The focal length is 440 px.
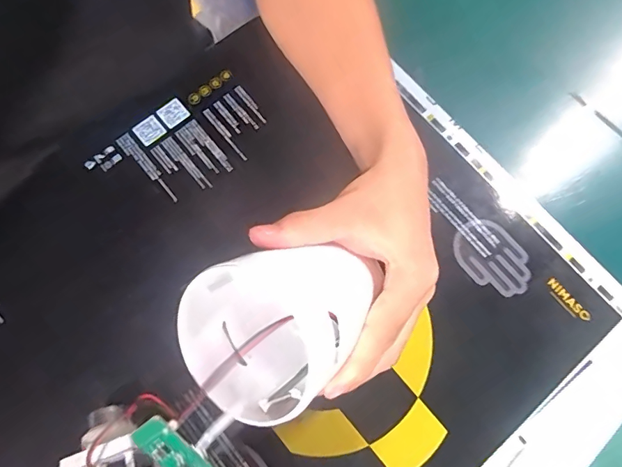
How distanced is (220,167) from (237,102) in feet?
0.179

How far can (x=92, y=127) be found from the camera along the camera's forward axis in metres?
0.337

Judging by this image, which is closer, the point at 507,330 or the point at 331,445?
the point at 331,445

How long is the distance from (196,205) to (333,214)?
0.445 ft

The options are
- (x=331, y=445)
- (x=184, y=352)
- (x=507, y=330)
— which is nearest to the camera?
(x=184, y=352)

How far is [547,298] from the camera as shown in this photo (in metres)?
0.309

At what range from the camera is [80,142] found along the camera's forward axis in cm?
33.6

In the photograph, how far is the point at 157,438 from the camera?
0.631 feet

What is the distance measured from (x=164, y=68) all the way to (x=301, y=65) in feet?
0.340

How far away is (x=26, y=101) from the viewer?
1.047 ft

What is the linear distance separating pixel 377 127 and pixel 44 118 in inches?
9.47

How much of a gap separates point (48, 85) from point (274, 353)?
0.815 feet

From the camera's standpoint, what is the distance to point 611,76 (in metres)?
0.392

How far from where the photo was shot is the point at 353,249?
239 mm

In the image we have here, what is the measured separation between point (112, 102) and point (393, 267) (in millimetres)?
248

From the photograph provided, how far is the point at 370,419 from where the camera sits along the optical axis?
290mm

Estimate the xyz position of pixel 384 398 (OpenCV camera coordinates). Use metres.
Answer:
(0.050, 0.111, 0.293)

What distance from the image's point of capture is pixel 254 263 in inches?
8.64

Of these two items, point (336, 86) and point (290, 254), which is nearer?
point (290, 254)

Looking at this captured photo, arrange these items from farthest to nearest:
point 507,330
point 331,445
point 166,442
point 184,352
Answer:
point 507,330 → point 331,445 → point 184,352 → point 166,442

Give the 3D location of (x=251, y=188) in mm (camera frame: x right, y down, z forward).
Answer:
(-44, -34, 334)

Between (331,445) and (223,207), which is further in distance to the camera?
(223,207)

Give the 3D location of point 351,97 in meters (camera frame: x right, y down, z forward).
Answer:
(0.027, -0.091, 0.291)
